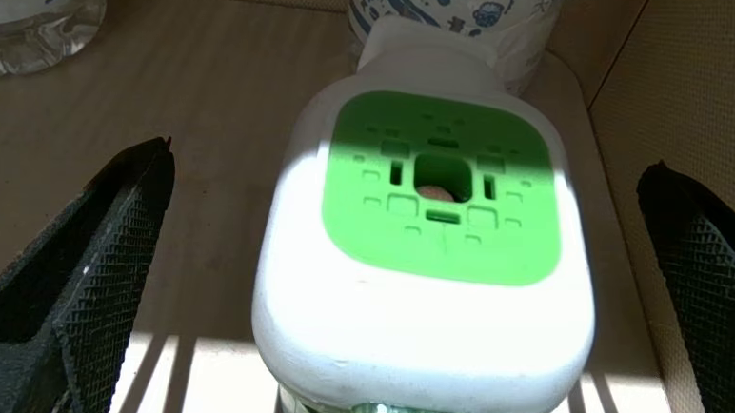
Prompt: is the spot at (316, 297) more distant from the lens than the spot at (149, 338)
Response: No.

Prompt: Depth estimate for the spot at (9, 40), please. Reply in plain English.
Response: It's roughly 19.2 cm from the lens.

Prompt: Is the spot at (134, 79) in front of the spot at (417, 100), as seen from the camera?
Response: No.

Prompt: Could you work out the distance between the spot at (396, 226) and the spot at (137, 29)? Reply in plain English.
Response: My estimate is 18.4 cm.

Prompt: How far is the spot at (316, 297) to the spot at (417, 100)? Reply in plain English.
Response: roughly 3.7 cm

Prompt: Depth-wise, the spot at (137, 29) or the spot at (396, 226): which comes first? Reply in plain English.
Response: The spot at (396, 226) sits closer.

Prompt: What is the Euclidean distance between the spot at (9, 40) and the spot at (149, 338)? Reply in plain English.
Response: I get 11.1 cm.

